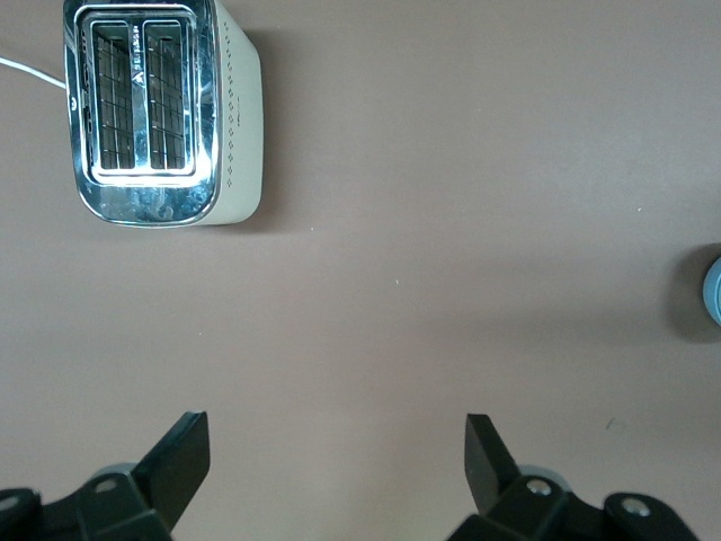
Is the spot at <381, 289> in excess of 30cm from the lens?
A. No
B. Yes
B

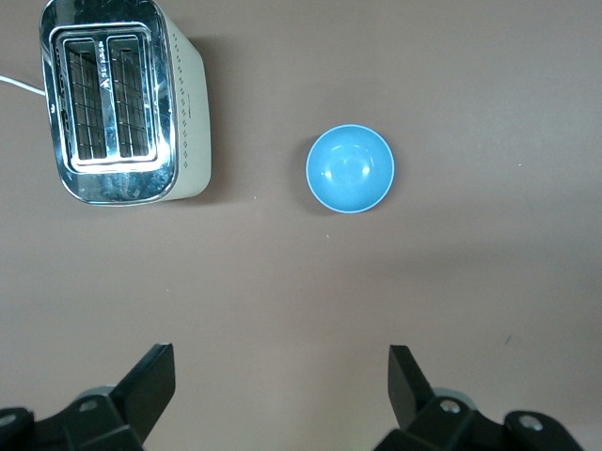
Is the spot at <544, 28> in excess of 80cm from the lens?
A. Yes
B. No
B

